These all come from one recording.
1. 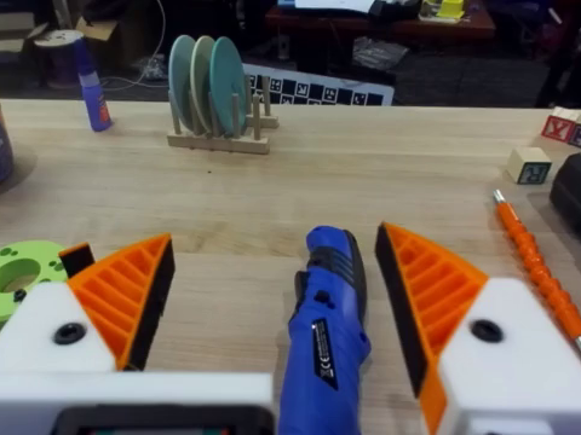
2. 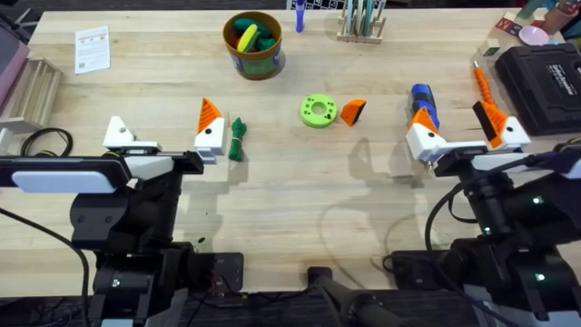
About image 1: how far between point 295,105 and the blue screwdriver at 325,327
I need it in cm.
The distance from point 295,105 to the blue screwdriver at 325,327 is 42.3 cm.
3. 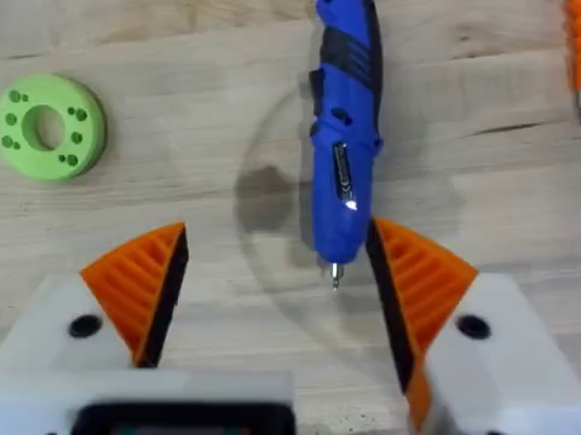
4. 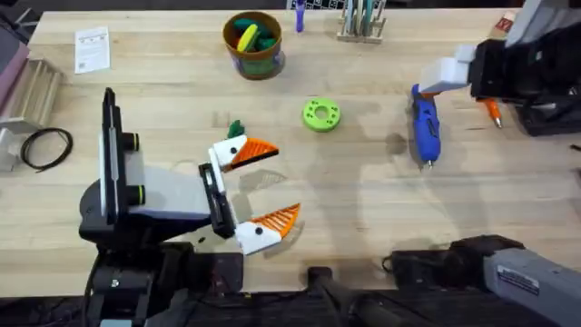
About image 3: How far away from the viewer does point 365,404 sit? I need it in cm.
Looking through the camera, point 365,404 is about 41.7 cm away.
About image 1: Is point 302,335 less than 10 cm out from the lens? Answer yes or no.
no
